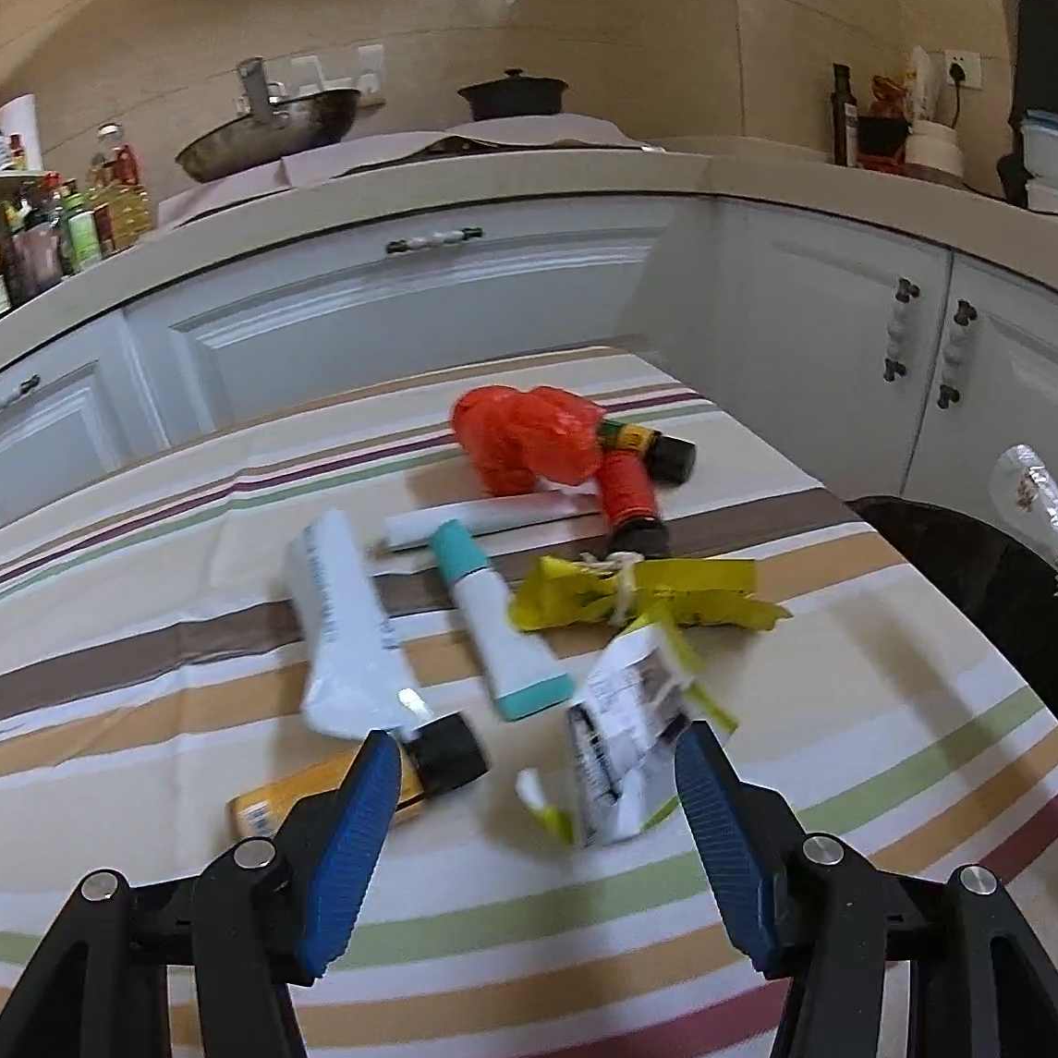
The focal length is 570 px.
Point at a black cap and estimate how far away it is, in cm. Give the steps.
Pixel: (443, 752)
Endpoints: (430, 722), (461, 786)
Size in pixels = sqrt((461 - 430)^2 + (786 - 722)^2) = 71 px
Actual size: about 1.9 cm
Distance = focal length * actual size / size in pixels = 570 * 1.9 / 71 = 15.3 cm
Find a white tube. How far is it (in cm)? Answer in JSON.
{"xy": [530, 681], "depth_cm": 17.5}
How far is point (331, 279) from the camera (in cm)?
57.0
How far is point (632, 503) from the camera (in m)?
0.213
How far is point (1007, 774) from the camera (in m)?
0.129
